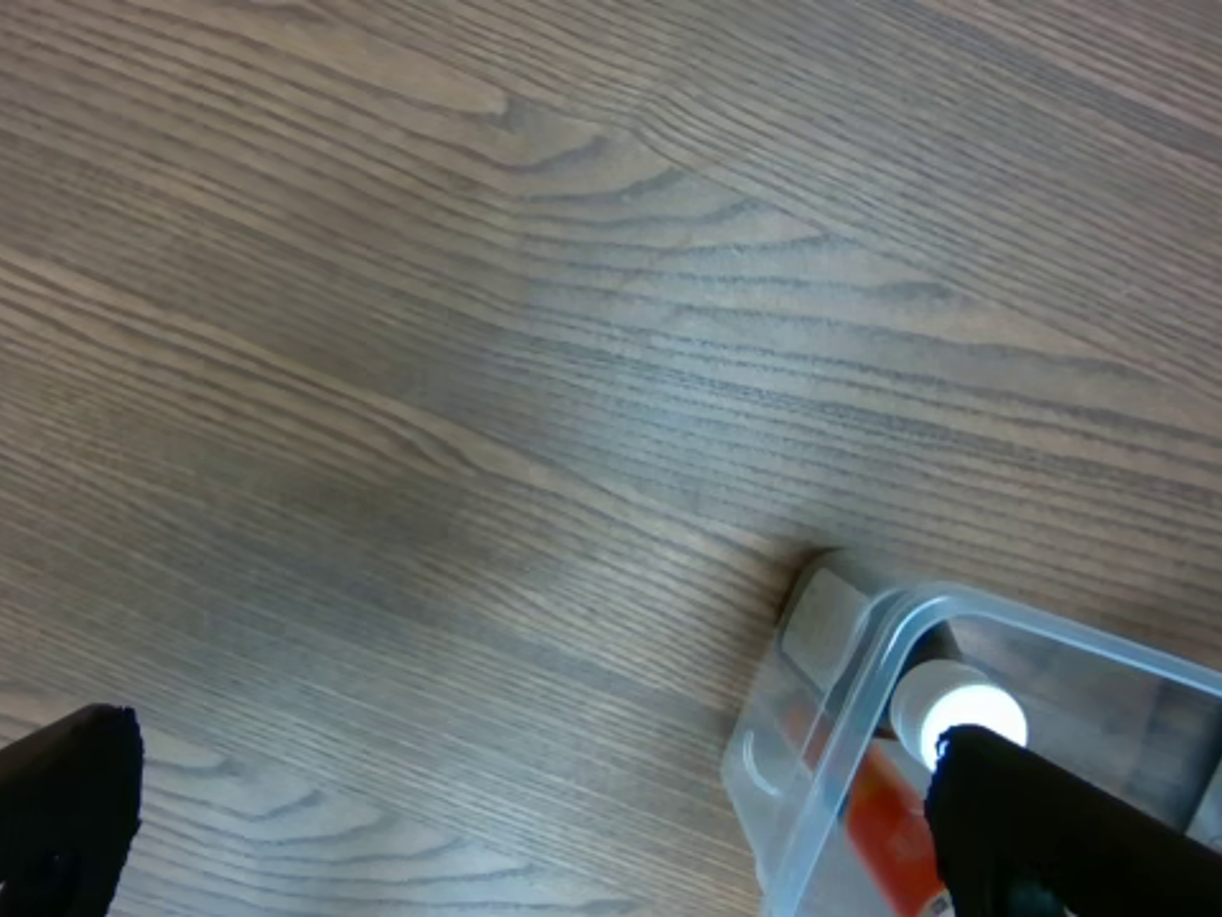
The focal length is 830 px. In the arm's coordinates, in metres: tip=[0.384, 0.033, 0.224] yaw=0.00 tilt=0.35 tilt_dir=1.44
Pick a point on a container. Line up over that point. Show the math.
Container: at (1131, 711)
Where the gripper would land: (503, 482)
Offset right in the image ≈ 0.267 m
Offset up in the image ≈ -0.097 m
Image right, in the arm's axes = (cos(yaw), sin(yaw)) = (cos(0.00), sin(0.00)) = (1.000, 0.000)
Image up, in the arm's axes = (-sin(yaw), cos(yaw)) = (0.000, 1.000)
Move = offset right × image right + offset up × image up = 0.267 × (1.000, 0.000) + (-0.097) × (0.000, 1.000) = (0.267, -0.097) m
Goal = tip + move = (0.384, 0.033) + (0.267, -0.097) = (0.651, -0.064) m
Distance to move = √(0.267² + (-0.097)²) = 0.284 m
Lined up to begin with (within 0.02 m)? 0.284 ≥ 0.02, so no
